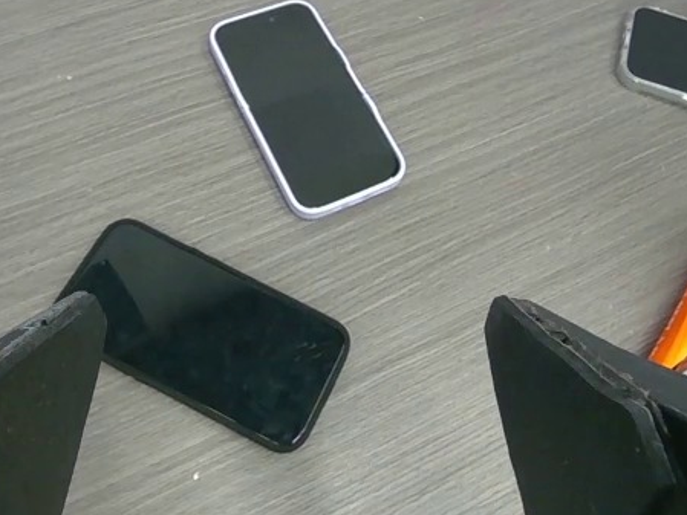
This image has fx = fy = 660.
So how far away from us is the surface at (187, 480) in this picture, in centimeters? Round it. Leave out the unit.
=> 33
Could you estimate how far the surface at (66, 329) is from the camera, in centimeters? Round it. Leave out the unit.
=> 12
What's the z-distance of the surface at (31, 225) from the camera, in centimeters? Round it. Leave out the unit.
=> 37
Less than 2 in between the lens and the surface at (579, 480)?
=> no
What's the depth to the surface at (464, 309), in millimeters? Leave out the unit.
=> 386
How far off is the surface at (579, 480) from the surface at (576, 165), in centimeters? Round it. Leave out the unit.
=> 36
